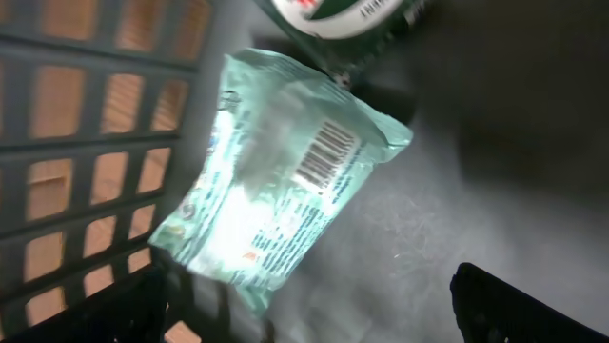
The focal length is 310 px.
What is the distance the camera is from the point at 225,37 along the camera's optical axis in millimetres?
143

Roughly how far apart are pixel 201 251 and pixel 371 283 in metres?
0.084

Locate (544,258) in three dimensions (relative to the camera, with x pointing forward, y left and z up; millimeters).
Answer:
(120, -93, -34)

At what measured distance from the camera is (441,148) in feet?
0.414

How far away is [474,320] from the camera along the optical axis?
8.3 centimetres

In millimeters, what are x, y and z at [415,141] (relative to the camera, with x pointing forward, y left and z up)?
(129, -45, 13)

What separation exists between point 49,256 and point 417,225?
0.162 m

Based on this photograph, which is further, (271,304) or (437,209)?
(271,304)

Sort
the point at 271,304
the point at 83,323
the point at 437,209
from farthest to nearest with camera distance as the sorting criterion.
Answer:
the point at 271,304
the point at 437,209
the point at 83,323

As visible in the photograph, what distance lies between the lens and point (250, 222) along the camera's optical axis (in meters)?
0.132

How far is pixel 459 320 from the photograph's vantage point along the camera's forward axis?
92 millimetres

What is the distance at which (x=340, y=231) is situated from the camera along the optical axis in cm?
15.2

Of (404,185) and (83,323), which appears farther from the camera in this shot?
(404,185)

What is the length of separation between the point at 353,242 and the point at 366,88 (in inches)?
2.86

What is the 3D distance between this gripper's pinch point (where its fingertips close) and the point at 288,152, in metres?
0.048

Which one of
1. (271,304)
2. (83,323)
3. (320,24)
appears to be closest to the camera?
(83,323)

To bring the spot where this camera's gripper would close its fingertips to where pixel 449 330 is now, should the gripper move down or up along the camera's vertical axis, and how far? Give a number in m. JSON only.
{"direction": "down", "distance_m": 0.039}

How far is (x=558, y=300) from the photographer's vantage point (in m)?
0.121

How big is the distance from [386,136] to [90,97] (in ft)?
0.363

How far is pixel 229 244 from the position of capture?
138mm

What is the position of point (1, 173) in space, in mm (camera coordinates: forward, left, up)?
(102, 102, -1)

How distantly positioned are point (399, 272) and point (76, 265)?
0.155 meters

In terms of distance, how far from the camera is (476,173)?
0.123 metres

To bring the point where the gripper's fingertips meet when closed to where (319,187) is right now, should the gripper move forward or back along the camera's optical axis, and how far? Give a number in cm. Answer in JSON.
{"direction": "forward", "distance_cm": 2.5}

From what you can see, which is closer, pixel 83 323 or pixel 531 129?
pixel 83 323

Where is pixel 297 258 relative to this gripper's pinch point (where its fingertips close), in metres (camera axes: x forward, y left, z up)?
(0.043, 0.003, -0.005)
